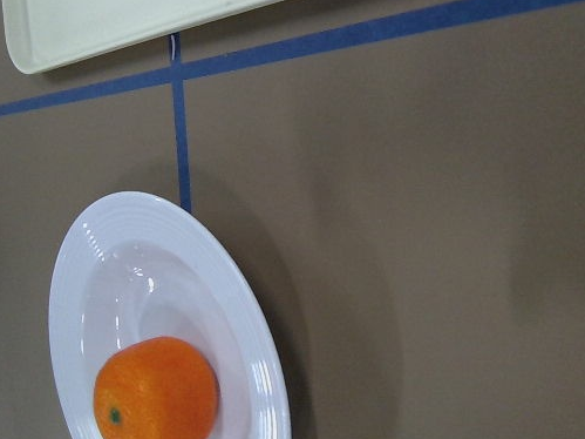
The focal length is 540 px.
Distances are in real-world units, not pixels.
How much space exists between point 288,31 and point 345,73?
0.136ft

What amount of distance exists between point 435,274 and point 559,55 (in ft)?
0.33

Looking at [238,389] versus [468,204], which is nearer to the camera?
[468,204]

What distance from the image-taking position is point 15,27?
0.43m

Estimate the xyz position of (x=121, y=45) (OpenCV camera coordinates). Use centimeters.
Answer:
(-10.8, -11.0, 33.8)

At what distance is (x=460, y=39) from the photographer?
0.22 meters

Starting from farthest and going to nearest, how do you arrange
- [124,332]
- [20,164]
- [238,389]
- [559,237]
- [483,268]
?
[20,164] → [124,332] → [238,389] → [483,268] → [559,237]

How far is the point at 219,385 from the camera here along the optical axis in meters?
0.33

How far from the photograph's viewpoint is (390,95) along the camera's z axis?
24.2 cm

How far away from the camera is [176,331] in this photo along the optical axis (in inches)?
13.62

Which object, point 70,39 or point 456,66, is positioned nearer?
point 456,66

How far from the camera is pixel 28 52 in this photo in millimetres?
428

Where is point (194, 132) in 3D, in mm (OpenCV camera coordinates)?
(-60, -53, 327)

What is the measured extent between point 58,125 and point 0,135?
103 mm

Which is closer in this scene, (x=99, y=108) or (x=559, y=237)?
(x=559, y=237)

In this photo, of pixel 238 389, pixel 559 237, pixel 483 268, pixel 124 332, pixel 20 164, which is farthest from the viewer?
pixel 20 164

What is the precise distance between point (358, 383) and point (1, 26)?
0.42 metres

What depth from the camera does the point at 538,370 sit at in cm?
21.7

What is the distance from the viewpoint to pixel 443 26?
0.22m

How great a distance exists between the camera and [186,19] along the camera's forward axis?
30.2 centimetres

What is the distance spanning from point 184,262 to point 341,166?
10.5cm

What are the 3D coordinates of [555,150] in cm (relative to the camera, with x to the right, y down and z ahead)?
(9.8, -2.6, 20.2)

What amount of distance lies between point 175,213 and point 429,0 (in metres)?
0.16
